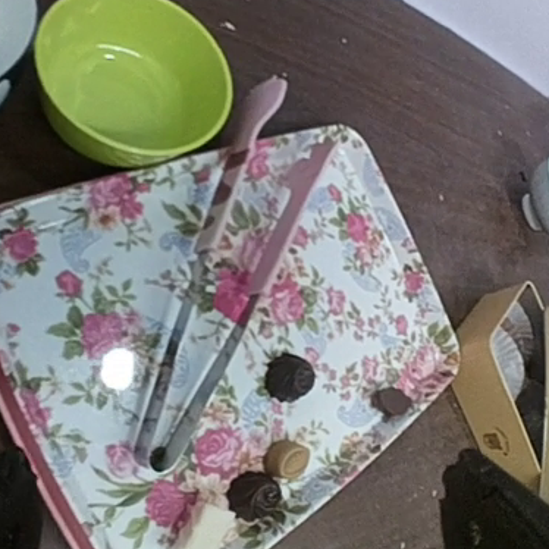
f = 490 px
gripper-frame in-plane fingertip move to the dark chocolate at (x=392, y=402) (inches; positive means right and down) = [4, 6]
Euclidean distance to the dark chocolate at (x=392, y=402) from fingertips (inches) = 10
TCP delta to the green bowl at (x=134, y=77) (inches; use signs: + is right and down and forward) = [-3, -2, 10]
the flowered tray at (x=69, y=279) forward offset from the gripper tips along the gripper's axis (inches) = 6
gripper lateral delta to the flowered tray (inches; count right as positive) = -3
